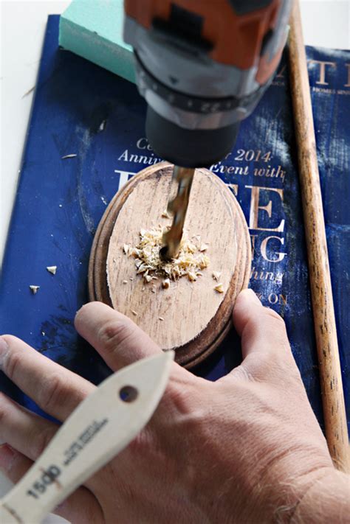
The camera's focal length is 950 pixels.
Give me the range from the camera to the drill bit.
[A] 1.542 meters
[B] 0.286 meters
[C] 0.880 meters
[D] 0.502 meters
D
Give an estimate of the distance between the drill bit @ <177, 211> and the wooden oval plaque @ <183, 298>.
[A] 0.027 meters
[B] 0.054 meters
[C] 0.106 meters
B
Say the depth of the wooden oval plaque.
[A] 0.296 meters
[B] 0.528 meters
B
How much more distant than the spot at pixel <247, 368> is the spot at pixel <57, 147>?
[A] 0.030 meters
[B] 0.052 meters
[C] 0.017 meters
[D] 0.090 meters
D
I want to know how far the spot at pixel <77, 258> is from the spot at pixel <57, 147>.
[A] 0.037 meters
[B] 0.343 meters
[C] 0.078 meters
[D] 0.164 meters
C
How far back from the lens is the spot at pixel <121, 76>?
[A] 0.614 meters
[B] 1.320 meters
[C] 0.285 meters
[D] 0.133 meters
A
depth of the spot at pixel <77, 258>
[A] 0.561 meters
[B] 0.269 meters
A
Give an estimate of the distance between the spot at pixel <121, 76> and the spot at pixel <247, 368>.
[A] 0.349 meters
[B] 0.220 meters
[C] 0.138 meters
B
